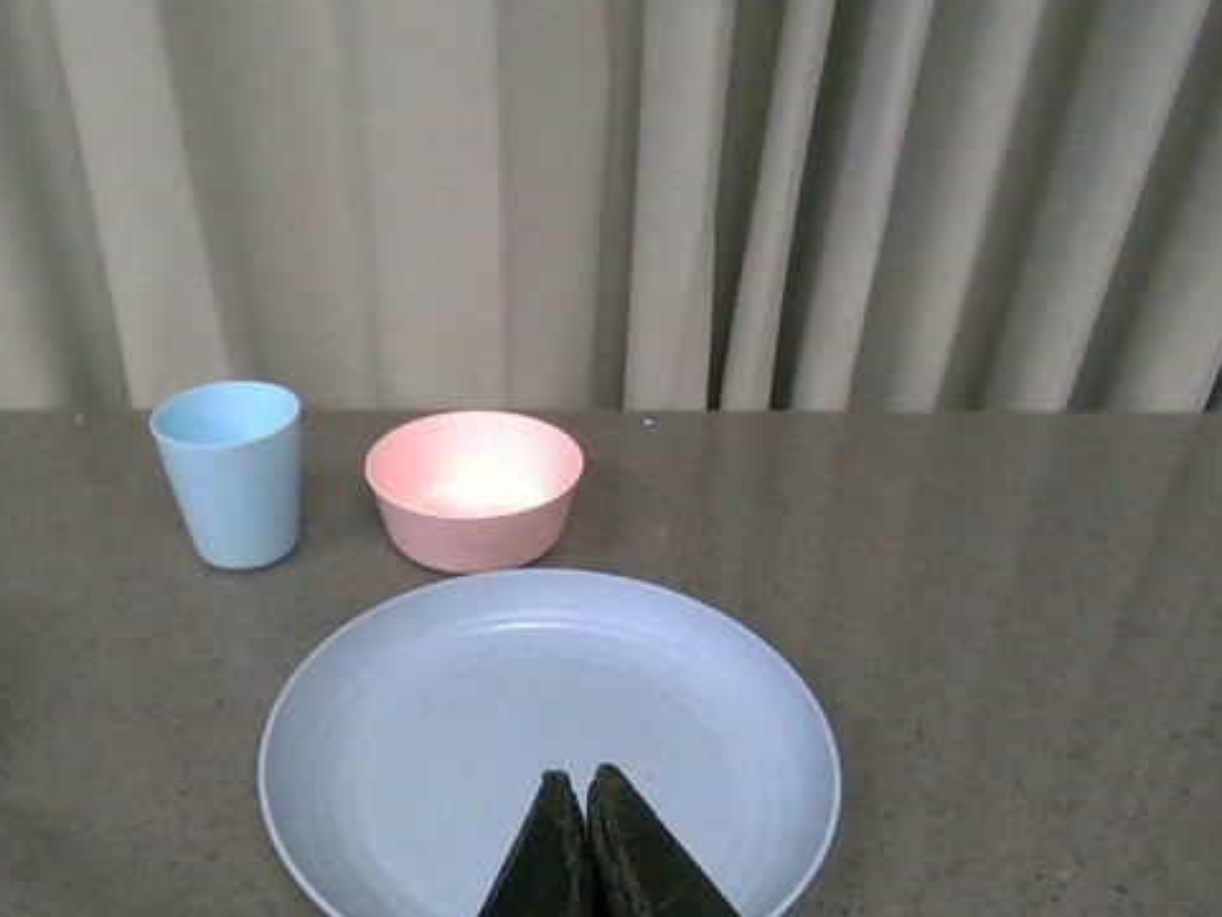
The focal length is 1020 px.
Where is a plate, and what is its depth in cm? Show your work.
Pixel: (410, 740)
Opposite edges: (263, 804), (827, 723)
Size in pixels = sqrt((827 - 263)^2 + (804 - 723)^2) = 570 px
Actual size: about 22.0 cm
Depth = focal length * actual size / size in pixels = 1020 * 22.0 / 570 = 39.4 cm
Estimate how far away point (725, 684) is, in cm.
44.0
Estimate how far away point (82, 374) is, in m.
0.736
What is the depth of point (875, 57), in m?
0.571
